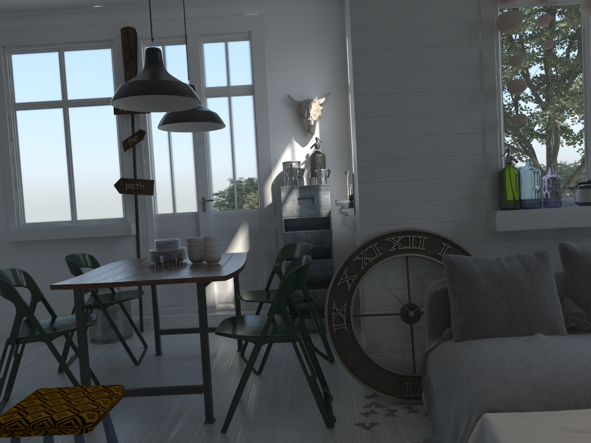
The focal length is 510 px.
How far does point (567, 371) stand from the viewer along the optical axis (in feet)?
7.55

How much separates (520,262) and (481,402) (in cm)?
107

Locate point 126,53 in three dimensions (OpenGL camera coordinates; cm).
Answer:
(-189, 198, -574)

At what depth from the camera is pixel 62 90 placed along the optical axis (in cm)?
590

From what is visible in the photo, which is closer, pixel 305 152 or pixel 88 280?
pixel 88 280

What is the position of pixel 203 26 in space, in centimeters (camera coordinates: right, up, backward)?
(-104, 230, -576)

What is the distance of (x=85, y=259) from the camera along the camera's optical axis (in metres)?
4.92

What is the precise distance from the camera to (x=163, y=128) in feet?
16.6

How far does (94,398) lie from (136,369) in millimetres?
2290

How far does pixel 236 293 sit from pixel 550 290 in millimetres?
2711

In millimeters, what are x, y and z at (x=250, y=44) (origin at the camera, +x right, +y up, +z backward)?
(-506, 2107, -5792)

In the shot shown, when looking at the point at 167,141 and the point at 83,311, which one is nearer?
the point at 83,311

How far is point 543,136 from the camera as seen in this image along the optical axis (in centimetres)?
353

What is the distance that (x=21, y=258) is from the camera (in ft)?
19.6

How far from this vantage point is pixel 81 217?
5985 mm

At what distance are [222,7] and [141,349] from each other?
382 centimetres

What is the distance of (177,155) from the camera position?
5.92 metres

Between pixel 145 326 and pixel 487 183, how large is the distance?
13.3 ft

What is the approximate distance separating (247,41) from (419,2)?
2.84m

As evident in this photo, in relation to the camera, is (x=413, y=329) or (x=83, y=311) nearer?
(x=83, y=311)

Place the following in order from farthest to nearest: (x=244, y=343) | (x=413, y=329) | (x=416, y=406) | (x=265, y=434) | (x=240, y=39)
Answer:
1. (x=240, y=39)
2. (x=244, y=343)
3. (x=413, y=329)
4. (x=416, y=406)
5. (x=265, y=434)

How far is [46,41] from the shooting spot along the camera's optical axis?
581cm

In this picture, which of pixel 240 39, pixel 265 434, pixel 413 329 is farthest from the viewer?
pixel 240 39
